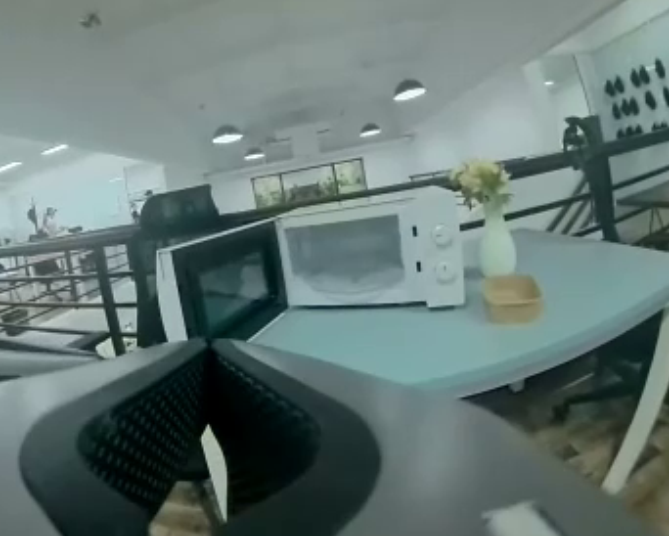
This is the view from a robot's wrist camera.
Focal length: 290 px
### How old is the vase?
Can't tell from a photo.

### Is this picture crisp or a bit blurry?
A bit soft and blurry.

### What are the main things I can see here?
An open microwave, a flower vase, a small tan container, a table, railings and hanging lamps.

### How far back from the lens is point 4,4, in inches? Tell me briefly.
The image puts point 4,4 at a depth of 29.1 inches.

